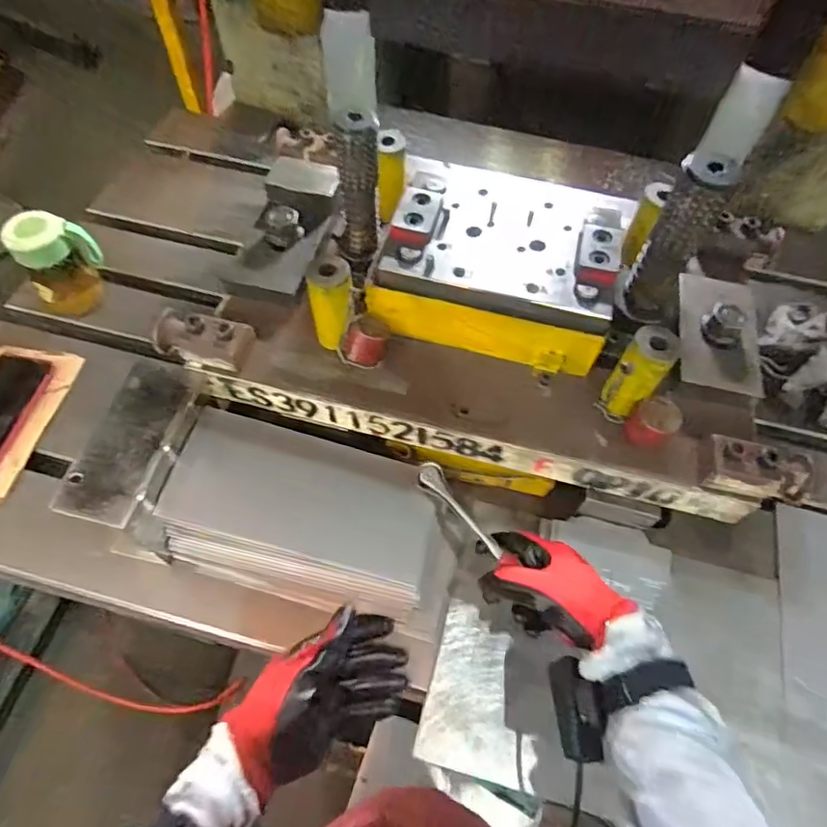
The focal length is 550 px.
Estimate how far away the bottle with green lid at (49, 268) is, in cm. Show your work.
Edge pixels: (24, 210), (94, 310)
Real size ~ 15.4 cm
Apparent size = sqrt((94 - 24)**2 + (310 - 210)**2) = 122 px
Depth = focal length * real size / apparent size = 550 * 15.4 / 122 = 69.4 cm
